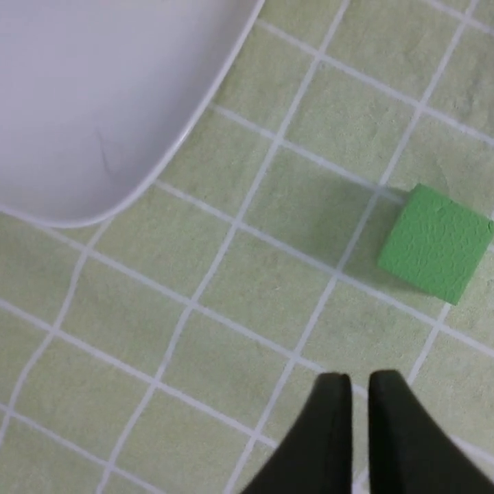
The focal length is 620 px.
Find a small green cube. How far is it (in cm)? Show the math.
Location: (442, 234)
Opposite edges: (415, 285), (458, 203)
Span in the image = sqrt((458 - 415)^2 + (285 - 203)^2) = 93 px
Physical span ≈ 3.5 cm
Depth = focal length * physical span / span in the image = 620 * 3.5 / 93 = 23.3 cm
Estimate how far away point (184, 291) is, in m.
0.269
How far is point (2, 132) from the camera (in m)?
0.267
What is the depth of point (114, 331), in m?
0.270
